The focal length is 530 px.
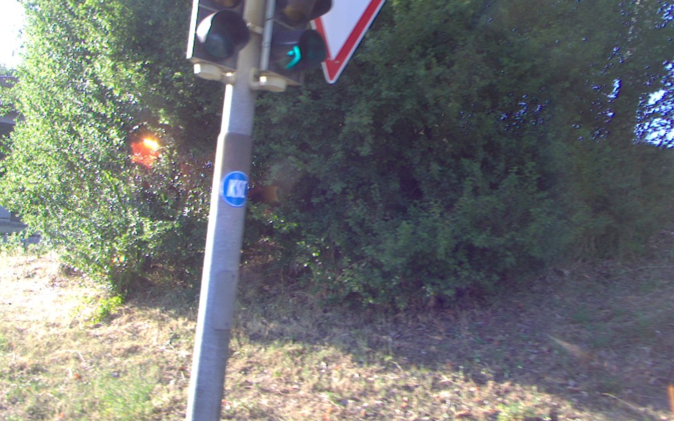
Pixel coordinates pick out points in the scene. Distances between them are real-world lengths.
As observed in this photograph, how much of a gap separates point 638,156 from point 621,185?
55 cm

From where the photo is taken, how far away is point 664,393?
379cm

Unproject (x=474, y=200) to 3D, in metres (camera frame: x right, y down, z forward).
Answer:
(1.42, -0.09, 5.47)

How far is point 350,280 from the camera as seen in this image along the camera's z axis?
18.2ft

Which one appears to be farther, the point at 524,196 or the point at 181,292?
the point at 181,292

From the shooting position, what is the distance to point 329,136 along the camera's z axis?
5964mm

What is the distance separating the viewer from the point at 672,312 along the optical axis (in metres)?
4.88

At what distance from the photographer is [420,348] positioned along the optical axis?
4859 millimetres

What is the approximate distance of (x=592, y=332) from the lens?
462 cm

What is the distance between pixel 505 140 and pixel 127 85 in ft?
13.2

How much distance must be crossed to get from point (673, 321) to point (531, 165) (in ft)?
6.91

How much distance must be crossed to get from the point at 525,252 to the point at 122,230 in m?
4.91

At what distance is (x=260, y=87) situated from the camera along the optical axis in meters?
3.07

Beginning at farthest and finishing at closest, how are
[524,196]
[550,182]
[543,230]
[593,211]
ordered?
[550,182], [593,211], [524,196], [543,230]

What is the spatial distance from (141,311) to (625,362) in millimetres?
5259

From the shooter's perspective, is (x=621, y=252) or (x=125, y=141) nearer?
(x=621, y=252)

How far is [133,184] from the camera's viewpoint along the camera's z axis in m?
7.28

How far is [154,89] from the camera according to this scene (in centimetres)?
571

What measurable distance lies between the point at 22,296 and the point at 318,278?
4.81 meters

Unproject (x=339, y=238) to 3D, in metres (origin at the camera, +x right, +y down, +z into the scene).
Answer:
(0.03, 0.29, 5.72)

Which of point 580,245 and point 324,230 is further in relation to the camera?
point 580,245

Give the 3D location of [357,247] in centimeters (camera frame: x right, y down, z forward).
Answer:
(24, 42, 622)

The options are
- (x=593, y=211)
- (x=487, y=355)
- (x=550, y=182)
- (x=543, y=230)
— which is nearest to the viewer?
(x=487, y=355)
